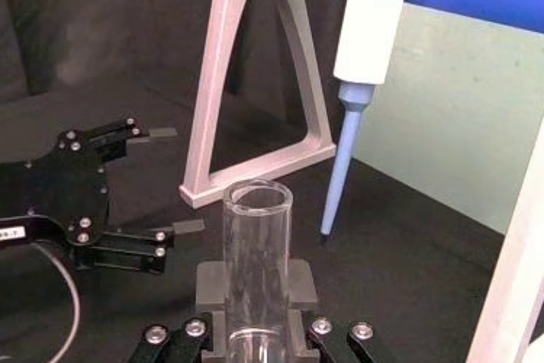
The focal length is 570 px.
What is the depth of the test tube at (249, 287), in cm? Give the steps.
Real size ≈ 1.5 cm
Opposite edges: (227, 287), (287, 287)
Size in pixels = 287 − 227 = 60 px
Depth = focal length × real size / size in pixels = 570 × 1.5 / 60 = 14.2 cm
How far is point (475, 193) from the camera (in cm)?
82.2
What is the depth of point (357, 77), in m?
0.316
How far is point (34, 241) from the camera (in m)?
0.327
